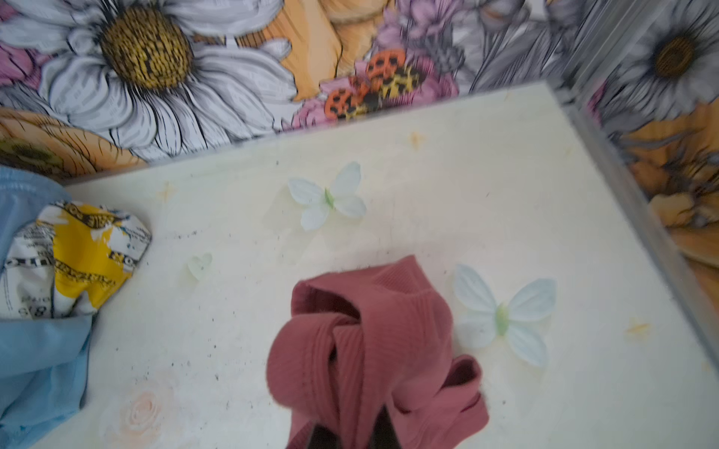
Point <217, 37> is 12.4 cm above the table.
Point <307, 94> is 3.6 cm above the table.
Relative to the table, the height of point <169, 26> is 14.4 cm.
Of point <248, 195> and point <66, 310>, point <66, 310> is higher.
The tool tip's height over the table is 18.6 cm.
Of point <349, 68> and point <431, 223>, point <431, 223> is lower.
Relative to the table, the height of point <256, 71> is 8.1 cm.
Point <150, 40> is 13.6 cm above the table.
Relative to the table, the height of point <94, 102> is 8.8 cm.
